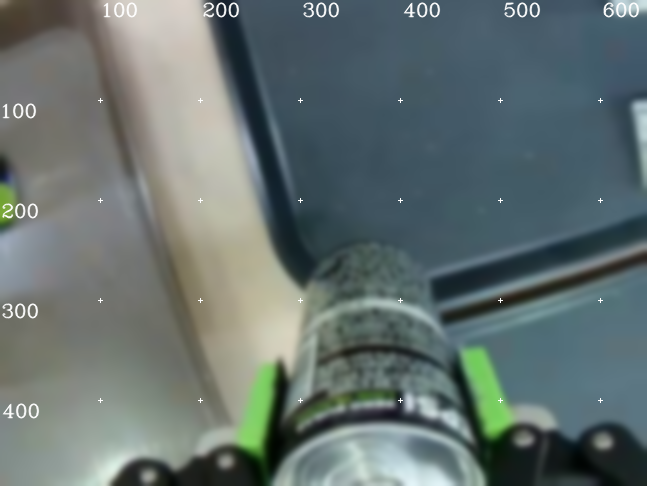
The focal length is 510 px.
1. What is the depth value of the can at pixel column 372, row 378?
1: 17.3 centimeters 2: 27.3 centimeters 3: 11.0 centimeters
3
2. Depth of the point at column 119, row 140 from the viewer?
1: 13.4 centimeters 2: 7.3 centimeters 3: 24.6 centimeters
3
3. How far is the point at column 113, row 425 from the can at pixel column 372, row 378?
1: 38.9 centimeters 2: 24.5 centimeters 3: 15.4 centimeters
2
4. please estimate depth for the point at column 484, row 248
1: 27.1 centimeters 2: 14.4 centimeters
1
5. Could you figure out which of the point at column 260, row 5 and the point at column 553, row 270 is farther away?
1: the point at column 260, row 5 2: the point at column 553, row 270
2
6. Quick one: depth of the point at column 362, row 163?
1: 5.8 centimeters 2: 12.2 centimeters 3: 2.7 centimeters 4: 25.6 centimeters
4
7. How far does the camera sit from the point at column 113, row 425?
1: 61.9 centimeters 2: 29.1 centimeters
2
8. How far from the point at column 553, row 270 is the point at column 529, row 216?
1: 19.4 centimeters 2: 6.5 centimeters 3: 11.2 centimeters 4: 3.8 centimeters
4
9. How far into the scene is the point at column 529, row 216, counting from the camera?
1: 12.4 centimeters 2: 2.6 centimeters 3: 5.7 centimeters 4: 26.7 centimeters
4
